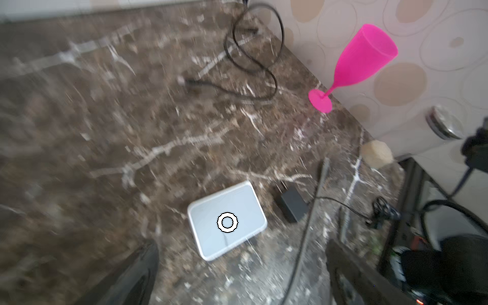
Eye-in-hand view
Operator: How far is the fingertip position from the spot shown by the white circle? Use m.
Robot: Looks like 0.153 m.
